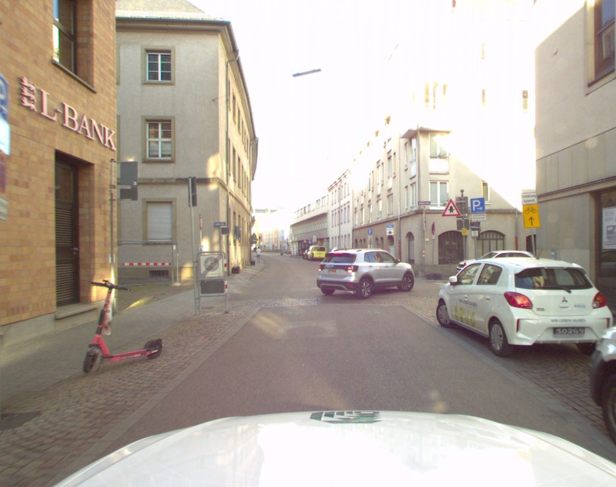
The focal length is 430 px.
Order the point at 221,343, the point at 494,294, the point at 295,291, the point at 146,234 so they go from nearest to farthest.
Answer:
the point at 494,294, the point at 221,343, the point at 295,291, the point at 146,234

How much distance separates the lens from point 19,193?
7.65m

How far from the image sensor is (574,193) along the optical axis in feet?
31.9

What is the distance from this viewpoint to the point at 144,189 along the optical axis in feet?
73.9

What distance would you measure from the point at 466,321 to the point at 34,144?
27.5 feet

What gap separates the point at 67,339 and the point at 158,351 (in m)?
2.48

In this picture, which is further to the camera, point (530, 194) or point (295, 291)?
point (295, 291)

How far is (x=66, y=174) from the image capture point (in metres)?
10.2

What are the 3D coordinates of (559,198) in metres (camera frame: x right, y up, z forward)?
(6.38, 1.12, 10.34)

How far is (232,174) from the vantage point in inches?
1103

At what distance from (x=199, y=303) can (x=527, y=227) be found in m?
9.74

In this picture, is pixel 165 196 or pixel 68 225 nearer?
pixel 68 225

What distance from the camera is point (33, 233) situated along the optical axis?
799cm

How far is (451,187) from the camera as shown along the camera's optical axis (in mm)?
23057

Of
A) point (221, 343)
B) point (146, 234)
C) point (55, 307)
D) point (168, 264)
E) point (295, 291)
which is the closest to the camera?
point (221, 343)

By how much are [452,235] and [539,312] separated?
22303 millimetres

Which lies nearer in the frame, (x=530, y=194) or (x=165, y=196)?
(x=530, y=194)

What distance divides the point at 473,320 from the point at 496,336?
848 millimetres

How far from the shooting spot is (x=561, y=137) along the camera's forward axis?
1019 cm

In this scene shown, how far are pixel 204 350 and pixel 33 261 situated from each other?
3610mm

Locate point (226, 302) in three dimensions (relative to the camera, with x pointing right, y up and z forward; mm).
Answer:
(-2524, -1853, 13667)

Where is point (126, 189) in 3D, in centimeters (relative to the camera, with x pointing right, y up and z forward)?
(-437, 129, 1076)

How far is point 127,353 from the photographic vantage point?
6.26m
